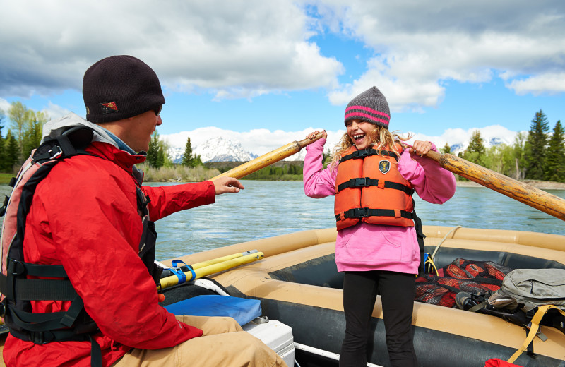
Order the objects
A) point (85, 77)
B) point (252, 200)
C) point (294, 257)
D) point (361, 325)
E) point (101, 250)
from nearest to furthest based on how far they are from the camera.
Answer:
point (101, 250)
point (85, 77)
point (361, 325)
point (294, 257)
point (252, 200)

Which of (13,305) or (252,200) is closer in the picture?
(13,305)

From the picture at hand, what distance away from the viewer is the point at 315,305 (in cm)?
228

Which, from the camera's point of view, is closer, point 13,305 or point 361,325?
point 13,305

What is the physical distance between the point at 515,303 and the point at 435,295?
0.85 meters

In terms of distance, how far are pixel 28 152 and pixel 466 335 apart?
5406 cm

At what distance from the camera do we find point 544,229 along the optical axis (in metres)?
10.7

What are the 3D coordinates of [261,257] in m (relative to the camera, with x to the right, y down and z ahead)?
(-0.17, 0.60, 3.21)

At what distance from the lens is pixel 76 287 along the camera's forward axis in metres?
1.03

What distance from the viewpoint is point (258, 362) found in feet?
4.02

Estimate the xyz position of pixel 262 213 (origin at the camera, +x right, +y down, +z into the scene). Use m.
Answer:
(-0.71, 1.06, 14.04)

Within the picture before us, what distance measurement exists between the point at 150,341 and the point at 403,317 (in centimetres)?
115

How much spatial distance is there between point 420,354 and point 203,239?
6.51 m

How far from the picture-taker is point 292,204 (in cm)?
1831

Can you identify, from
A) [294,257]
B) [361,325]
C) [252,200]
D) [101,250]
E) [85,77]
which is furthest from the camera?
[252,200]

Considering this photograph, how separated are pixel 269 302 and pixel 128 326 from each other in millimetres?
1472

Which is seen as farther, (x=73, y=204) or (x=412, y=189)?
(x=412, y=189)

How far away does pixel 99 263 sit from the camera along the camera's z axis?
1006 mm

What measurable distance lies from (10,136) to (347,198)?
51107 millimetres

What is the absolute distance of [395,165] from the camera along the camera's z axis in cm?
206

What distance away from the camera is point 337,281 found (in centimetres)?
344

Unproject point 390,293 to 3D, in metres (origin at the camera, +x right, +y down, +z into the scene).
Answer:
(0.50, 0.50, 1.82)

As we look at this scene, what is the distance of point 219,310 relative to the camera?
6.77 feet
